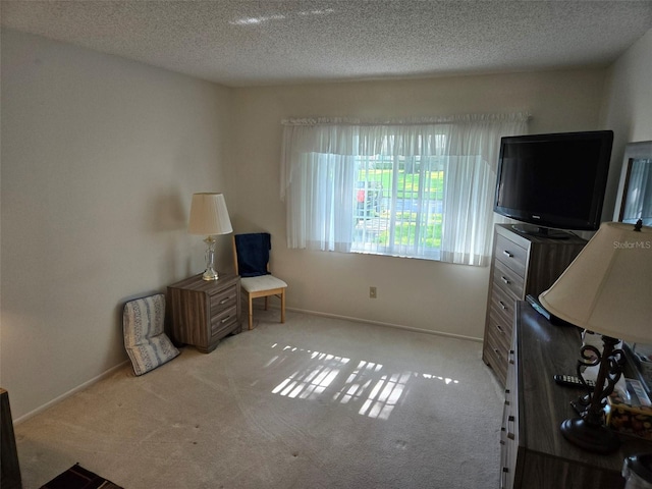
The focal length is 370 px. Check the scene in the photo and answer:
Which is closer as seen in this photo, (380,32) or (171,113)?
(380,32)

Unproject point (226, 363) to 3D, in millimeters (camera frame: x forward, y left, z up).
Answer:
(3129, 846, -1011)

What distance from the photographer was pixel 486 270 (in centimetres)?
343

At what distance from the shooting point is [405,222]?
3.60 m

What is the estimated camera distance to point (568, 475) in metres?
1.06

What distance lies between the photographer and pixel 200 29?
219 centimetres

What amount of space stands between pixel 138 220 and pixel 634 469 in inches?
130

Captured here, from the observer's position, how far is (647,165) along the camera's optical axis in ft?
5.92

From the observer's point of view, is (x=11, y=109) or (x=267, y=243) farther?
(x=267, y=243)

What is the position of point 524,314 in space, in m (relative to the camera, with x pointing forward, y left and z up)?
(2.05, -1.11, -0.39)

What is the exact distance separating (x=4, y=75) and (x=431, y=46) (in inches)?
103

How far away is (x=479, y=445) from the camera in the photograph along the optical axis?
221 cm

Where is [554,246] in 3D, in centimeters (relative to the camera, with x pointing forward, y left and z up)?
(231, -144, -1)

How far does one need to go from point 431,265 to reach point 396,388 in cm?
132

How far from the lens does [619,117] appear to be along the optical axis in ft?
8.19

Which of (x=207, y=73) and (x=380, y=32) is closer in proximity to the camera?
(x=380, y=32)

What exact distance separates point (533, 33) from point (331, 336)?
2.89m

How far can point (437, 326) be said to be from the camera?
372 cm

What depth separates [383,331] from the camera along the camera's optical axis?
3811mm

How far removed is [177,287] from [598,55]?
12.3 ft

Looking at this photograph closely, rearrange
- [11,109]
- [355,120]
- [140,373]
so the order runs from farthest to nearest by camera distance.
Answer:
[355,120] > [140,373] > [11,109]

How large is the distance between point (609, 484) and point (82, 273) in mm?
3082

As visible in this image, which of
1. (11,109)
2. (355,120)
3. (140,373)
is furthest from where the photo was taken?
(355,120)
